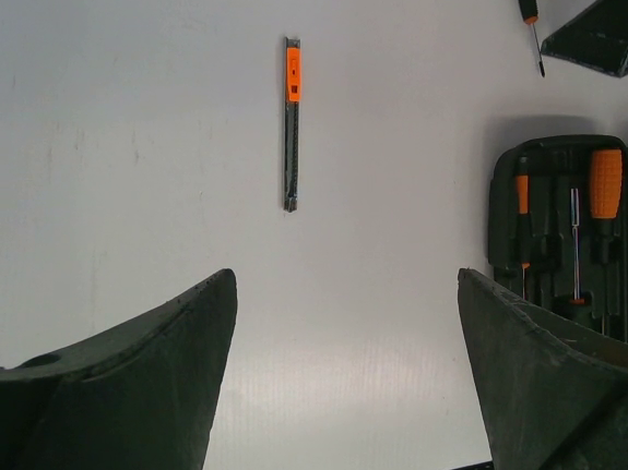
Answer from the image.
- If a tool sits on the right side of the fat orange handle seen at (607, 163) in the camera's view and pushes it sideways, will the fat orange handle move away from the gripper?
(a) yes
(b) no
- (b)
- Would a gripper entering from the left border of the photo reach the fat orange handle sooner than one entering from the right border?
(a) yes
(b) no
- (b)
